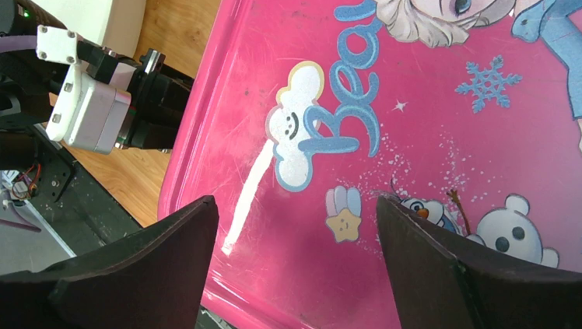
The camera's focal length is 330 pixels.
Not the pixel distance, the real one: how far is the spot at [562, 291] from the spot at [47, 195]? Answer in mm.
678
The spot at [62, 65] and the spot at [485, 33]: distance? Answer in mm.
272
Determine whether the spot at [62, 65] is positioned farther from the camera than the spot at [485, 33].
Yep
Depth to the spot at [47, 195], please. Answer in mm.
560
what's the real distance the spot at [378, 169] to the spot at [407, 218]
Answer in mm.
46
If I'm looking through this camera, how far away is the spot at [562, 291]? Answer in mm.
44
